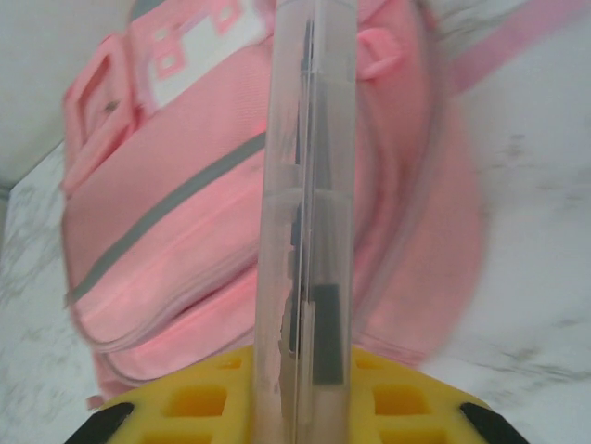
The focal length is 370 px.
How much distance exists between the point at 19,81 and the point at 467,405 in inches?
27.50

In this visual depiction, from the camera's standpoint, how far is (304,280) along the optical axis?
0.067 meters

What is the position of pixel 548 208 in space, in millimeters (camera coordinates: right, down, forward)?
(142, -8, 203)

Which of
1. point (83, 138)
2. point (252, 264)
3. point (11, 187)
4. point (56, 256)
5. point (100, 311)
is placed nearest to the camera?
point (252, 264)

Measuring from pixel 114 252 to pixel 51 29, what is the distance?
0.413 m

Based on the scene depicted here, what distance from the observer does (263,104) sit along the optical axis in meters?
0.217

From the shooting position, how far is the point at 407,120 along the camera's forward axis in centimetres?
22.9

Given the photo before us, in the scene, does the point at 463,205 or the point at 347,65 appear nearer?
the point at 347,65

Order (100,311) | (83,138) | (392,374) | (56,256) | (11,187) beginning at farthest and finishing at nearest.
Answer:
(11,187) > (56,256) > (83,138) > (100,311) > (392,374)

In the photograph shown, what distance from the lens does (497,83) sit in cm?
23.5

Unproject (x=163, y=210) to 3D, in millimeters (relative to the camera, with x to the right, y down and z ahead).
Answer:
(-82, -7, 227)

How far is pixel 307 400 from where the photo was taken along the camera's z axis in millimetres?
63

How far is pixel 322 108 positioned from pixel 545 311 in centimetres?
18.8

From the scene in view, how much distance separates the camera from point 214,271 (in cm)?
19.9

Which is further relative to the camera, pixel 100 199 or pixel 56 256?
pixel 56 256

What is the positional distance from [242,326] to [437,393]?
0.512ft

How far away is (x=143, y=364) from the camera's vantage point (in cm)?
24.4

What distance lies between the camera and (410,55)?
237 mm

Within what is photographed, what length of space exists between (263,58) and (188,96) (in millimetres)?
64

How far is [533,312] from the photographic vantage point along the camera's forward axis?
19.6 cm

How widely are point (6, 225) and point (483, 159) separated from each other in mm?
851

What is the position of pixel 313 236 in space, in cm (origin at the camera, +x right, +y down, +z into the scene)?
(0.3, 0.3, 7.0)

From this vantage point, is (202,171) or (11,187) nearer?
(202,171)
